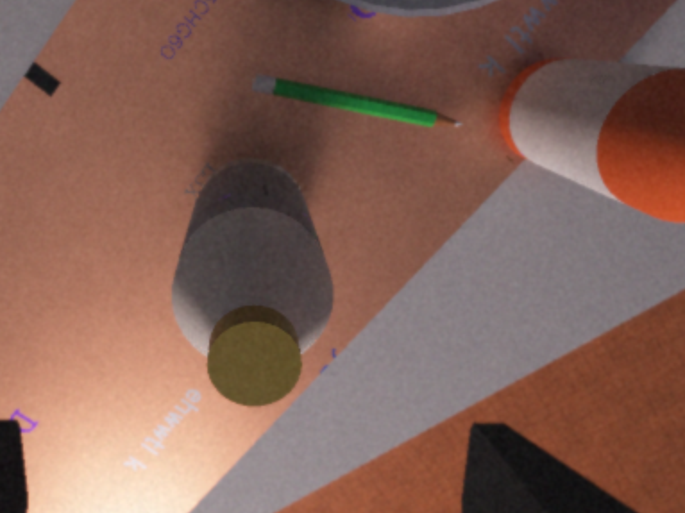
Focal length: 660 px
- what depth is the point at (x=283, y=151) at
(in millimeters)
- 366 mm, roughly.
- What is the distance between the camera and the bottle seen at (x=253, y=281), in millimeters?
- 225 mm or so.
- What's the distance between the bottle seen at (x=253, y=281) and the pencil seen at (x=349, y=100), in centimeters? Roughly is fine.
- It's about 16 cm.
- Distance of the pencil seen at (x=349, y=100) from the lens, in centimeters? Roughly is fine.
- Approximately 35 cm.
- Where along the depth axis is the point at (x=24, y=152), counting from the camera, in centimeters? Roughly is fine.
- About 34 cm.
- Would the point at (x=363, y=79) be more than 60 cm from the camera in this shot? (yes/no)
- no
